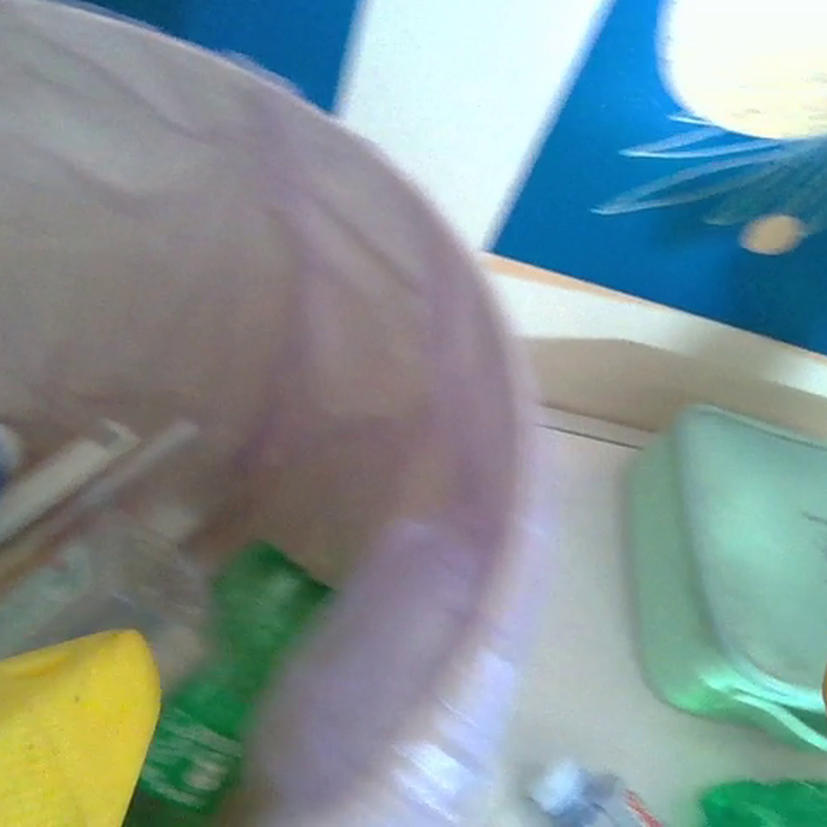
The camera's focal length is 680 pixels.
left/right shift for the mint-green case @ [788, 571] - 215 mm right
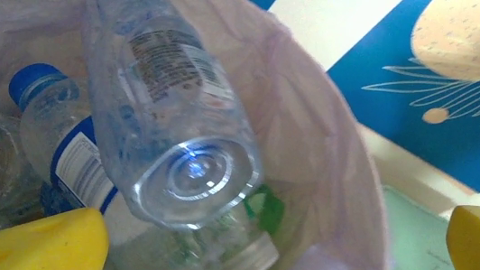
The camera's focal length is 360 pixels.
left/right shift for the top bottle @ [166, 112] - 33 mm left
